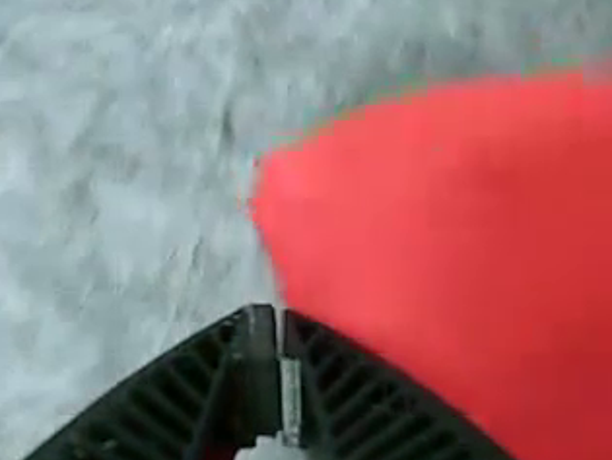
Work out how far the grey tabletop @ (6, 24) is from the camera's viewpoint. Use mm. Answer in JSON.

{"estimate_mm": 155}

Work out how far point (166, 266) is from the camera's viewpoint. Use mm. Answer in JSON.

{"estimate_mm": 170}

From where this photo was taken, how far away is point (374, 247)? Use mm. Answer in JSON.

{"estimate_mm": 154}

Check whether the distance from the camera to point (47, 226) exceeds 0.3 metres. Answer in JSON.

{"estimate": false}

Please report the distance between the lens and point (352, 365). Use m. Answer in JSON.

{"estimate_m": 0.114}

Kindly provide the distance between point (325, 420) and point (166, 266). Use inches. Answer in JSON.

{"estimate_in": 2.9}

